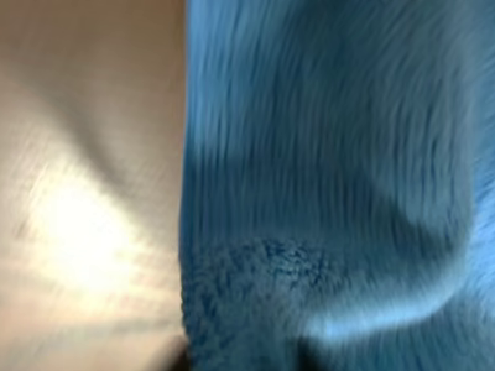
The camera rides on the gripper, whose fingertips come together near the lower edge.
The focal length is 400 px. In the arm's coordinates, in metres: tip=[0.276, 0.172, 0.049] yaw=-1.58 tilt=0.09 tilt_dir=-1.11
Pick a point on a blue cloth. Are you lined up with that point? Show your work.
Blue cloth: at (411, 221)
Where the gripper would land: (231, 259)
Offset right in the picture ≈ 0.064 m
Offset up in the picture ≈ 0.015 m
Picture right, in the arm's axes = (cos(yaw), sin(yaw)) = (cos(-1.58), sin(-1.58)) = (-0.009, -1.000)
Picture up, in the arm's axes = (-sin(yaw), cos(yaw)) = (1.000, -0.009)
Move = offset right * picture right + offset up * picture up = 0.064 * (-0.009, -1.000) + 0.015 * (1.000, -0.009) = (0.014, -0.064) m
Target = tip + move = (0.276, 0.172) + (0.014, -0.064) = (0.290, 0.108) m
Distance to move = sqrt(0.014^2 + (-0.064)^2) = 0.066 m
Lined up (within 0.02 m)? 0.066 >= 0.02, so no
